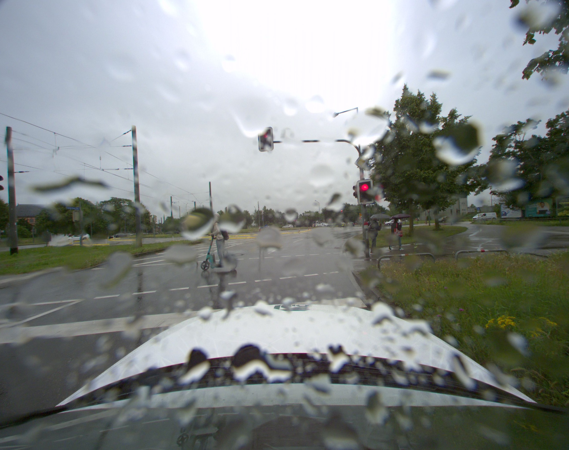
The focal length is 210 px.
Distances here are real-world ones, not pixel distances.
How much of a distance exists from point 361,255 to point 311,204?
36.9 meters

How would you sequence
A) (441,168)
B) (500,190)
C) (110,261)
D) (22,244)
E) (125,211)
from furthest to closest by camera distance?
(125,211) > (22,244) > (500,190) > (441,168) > (110,261)

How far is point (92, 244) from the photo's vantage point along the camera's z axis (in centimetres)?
2234

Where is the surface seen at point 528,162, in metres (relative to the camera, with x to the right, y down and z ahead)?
(35.84, -8.97, 31.78)

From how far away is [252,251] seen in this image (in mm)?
21194

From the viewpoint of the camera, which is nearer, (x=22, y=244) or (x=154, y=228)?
(x=154, y=228)

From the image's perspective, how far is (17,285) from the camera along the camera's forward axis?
5839 millimetres

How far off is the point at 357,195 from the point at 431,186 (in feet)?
31.4

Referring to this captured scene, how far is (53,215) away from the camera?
51.7 m

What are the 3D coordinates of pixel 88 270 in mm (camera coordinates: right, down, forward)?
(-7454, 1714, 7921)

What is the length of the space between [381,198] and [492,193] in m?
31.1

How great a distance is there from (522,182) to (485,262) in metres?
44.4

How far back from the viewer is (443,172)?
13.8m

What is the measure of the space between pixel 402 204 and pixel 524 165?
3122 centimetres

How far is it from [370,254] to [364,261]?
1595mm

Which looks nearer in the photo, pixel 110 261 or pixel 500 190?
pixel 110 261

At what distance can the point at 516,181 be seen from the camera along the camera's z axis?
34.5 metres

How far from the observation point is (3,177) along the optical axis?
5.95m

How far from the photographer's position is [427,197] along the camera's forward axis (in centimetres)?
2046

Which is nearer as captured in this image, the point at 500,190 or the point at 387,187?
the point at 387,187

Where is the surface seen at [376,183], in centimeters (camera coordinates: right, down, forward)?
(671, -305, 1624)

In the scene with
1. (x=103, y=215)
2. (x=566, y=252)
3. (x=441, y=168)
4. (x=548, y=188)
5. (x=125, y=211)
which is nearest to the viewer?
(x=566, y=252)

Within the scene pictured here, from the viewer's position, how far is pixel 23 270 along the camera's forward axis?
317 inches
